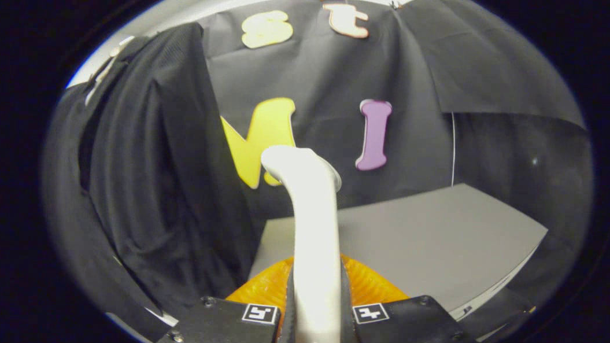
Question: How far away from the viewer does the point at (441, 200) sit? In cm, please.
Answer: 34.7cm

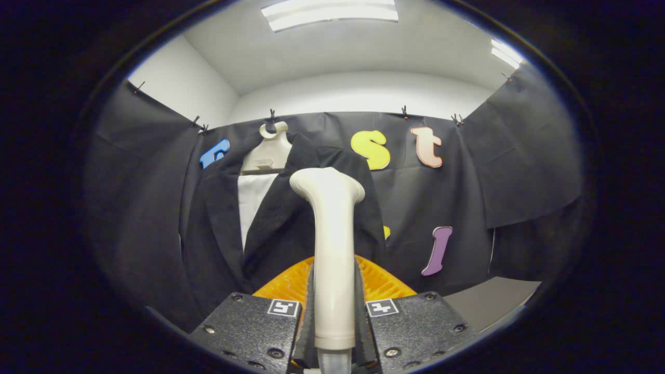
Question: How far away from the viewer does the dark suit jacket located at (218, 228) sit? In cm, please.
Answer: 21.9cm

